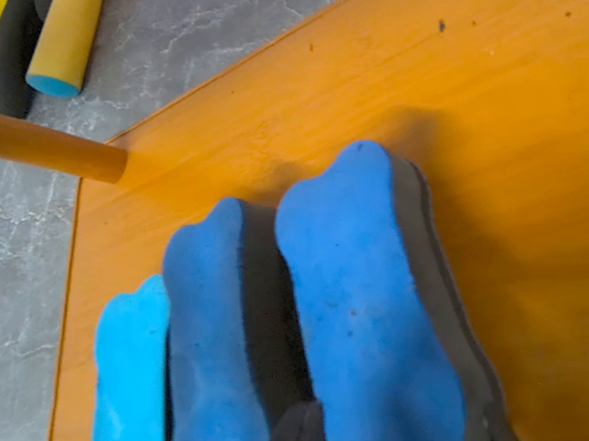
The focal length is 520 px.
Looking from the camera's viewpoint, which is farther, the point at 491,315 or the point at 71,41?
the point at 71,41

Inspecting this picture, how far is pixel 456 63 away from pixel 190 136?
12.1 centimetres

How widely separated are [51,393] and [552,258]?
23.0 centimetres

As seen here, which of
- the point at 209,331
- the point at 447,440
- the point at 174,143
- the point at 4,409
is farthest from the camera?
the point at 4,409

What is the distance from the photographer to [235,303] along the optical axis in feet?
0.482

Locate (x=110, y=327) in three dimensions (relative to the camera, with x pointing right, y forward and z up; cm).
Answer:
(-5.9, 19.3, -3.1)

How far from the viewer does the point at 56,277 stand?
0.285 m

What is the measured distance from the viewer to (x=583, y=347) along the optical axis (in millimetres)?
107

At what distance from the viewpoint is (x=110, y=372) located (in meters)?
0.186

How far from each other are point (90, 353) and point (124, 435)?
0.077m

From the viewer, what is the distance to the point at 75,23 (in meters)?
0.303

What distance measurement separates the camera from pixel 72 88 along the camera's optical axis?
30.6cm

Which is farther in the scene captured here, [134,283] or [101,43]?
[101,43]

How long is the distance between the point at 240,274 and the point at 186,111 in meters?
0.102

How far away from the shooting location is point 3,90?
0.344 m

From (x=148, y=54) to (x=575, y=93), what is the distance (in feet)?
0.710

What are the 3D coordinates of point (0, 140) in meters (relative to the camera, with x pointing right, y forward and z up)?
(-0.105, 0.211, 0.029)

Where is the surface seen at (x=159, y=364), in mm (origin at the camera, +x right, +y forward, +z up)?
(-37, 167, -38)

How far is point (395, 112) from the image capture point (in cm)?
15.2

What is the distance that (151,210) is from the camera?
23.1 cm

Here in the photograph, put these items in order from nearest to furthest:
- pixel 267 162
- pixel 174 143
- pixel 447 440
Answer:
pixel 447 440 → pixel 267 162 → pixel 174 143

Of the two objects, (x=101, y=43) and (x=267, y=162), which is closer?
(x=267, y=162)

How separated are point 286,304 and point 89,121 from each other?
0.196 metres
